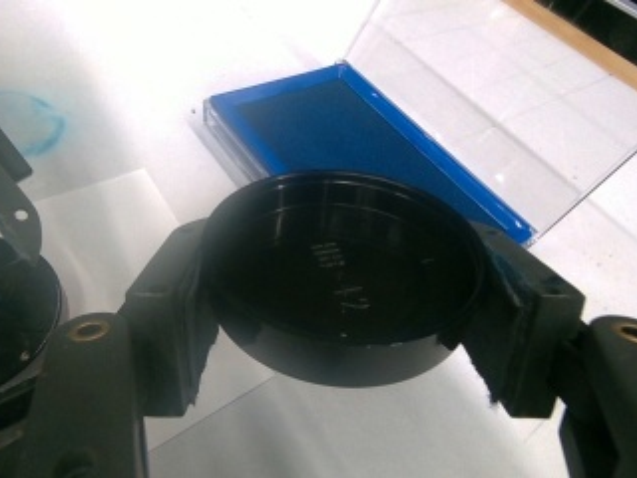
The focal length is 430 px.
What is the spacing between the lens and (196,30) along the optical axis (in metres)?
0.253

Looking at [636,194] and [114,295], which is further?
[636,194]

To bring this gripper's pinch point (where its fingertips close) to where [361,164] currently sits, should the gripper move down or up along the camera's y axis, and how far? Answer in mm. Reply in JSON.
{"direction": "up", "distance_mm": 39}

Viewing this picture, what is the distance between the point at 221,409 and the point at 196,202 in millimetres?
85

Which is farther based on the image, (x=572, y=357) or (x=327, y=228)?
(x=327, y=228)

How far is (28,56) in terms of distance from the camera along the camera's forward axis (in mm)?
209

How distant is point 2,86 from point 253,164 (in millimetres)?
126

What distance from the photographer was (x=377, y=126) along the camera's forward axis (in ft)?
0.694

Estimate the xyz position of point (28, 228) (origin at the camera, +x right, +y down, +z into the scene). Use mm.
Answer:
(-65, -2, 94)

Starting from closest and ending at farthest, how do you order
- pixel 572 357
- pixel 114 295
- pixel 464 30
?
pixel 572 357
pixel 114 295
pixel 464 30

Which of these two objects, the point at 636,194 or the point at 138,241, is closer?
the point at 138,241

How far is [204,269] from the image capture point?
0.237 feet

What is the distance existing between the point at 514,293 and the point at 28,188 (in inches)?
6.92

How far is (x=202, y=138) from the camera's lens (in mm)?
201

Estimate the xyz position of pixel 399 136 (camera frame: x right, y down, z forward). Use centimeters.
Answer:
(3.8, -4.9, 21.0)

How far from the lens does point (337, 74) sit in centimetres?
22.9

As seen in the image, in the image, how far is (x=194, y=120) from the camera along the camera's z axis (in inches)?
8.17

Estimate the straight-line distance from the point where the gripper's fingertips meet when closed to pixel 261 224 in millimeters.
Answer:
30

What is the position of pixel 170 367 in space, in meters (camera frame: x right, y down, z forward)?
(-0.021, 0.018, 0.060)

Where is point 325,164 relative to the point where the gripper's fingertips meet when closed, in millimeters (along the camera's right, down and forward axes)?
(-1, -39, 75)

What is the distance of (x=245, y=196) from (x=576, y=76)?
0.331 meters

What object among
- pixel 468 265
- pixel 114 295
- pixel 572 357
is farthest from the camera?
pixel 114 295

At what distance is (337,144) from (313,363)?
0.491ft

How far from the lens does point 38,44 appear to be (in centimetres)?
21.6

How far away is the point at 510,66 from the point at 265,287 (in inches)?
12.00

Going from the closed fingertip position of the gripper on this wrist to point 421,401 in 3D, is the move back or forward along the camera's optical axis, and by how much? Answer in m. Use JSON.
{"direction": "forward", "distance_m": 0.037}

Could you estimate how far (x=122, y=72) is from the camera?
0.712 ft
